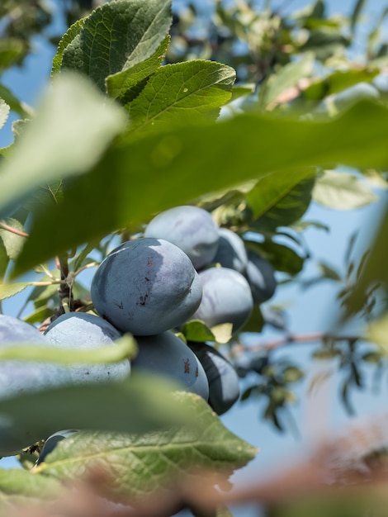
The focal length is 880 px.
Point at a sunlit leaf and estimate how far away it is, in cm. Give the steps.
Pixel: (153, 453)
Opposite edges: (37, 470), (255, 448)
Apparent size = √((255 − 37)² + (470 − 448)²) = 219 px
True size ≈ 7.3 cm
Distance from the camera = focal length × true size ÷ apparent size = 880 × 7.3 ÷ 219 = 29.3 cm
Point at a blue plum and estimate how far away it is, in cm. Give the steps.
Pixel: (146, 286)
Opposite edges: (91, 291), (200, 282)
Apparent size = √((200 − 91)² + (291 − 282)²) = 109 px
True size ≈ 4.2 cm
Distance from the camera = focal length × true size ÷ apparent size = 880 × 4.2 ÷ 109 = 33.9 cm
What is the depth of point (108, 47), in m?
0.346
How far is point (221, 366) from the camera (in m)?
0.418
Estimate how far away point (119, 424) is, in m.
0.210
